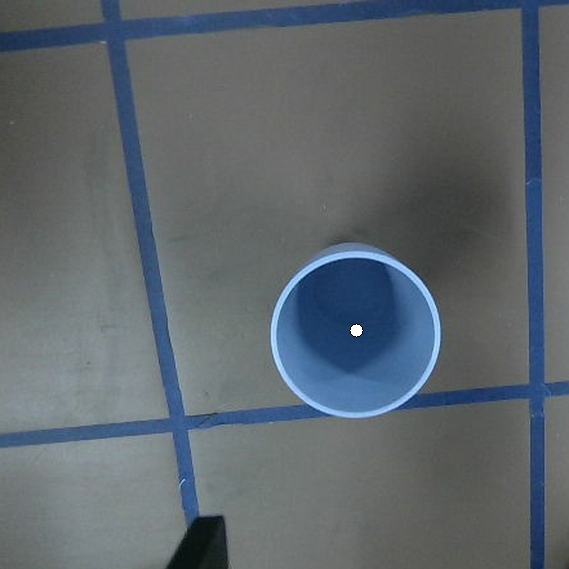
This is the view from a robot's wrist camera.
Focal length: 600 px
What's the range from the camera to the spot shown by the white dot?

around 14.9 in

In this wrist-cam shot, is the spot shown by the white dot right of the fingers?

no

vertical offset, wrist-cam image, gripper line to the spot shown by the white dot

up by 0.8 in

